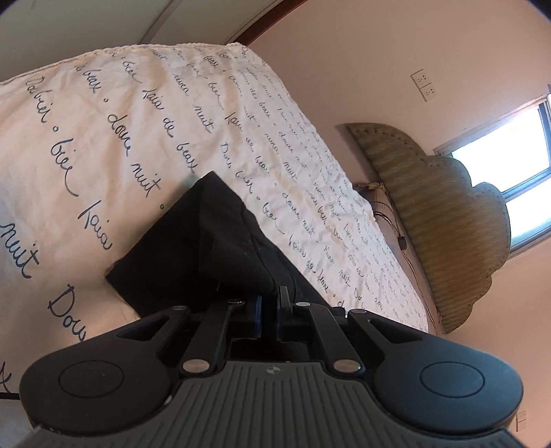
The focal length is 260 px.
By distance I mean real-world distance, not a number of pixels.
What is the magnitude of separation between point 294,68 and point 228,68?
1.067 metres

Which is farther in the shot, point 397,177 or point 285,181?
point 397,177

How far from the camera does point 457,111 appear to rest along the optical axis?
3.491 feet

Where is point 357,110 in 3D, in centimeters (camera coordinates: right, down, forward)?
(50.3, -70.1, 127.5)

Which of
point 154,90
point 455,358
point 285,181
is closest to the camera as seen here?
point 455,358

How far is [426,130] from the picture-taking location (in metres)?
1.203

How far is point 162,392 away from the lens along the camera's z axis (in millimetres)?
51

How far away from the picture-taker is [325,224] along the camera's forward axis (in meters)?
0.473

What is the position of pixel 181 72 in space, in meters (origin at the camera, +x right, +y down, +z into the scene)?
(-0.119, -0.223, 0.291)

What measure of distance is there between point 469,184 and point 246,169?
159.3 centimetres

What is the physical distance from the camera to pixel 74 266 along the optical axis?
134 millimetres

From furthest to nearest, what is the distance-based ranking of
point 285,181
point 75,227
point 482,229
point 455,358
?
point 482,229 → point 285,181 → point 75,227 → point 455,358

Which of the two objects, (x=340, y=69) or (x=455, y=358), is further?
(x=340, y=69)

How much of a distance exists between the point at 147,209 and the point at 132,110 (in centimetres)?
10.6

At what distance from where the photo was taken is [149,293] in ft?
0.510

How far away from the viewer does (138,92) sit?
0.715 feet

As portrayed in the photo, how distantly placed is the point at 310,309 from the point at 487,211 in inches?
74.56

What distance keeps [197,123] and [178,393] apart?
29.5 centimetres

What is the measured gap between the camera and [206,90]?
1.052 ft

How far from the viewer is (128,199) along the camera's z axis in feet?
0.602

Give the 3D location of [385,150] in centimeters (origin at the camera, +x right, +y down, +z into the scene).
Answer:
(67.3, -48.4, 132.2)

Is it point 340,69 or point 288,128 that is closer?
point 288,128

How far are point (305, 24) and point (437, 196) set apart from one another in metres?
1.278
